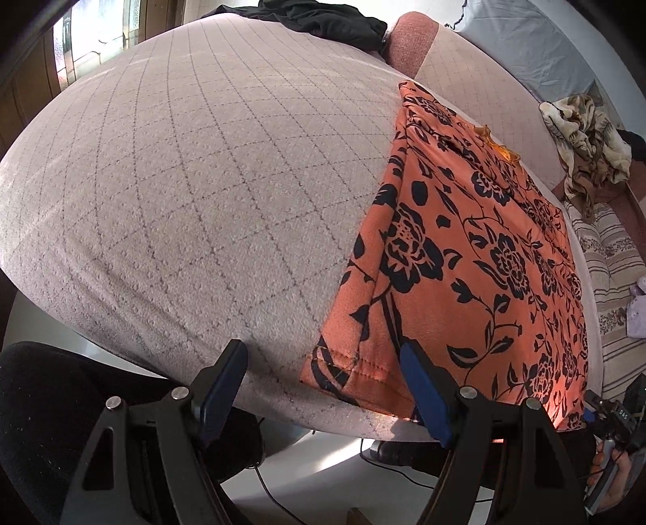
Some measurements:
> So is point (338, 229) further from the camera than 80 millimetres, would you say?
yep
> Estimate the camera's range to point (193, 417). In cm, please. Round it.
6 centimetres
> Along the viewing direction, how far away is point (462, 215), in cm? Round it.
20 centimetres
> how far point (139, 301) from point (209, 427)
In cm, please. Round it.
8 centimetres
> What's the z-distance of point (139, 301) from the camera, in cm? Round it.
10 centimetres
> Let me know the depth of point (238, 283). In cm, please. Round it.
12 centimetres
